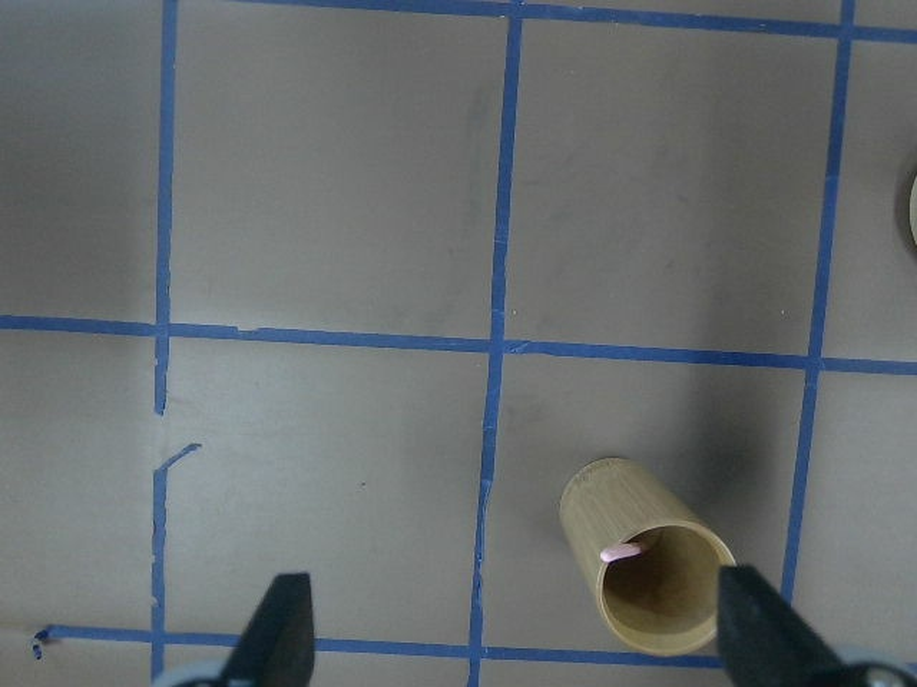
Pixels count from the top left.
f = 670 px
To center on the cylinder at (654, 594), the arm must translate right.
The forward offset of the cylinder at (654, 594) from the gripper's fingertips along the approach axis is 10.7 in.
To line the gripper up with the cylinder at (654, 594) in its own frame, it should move 4.6 in right and 5.6 in down.
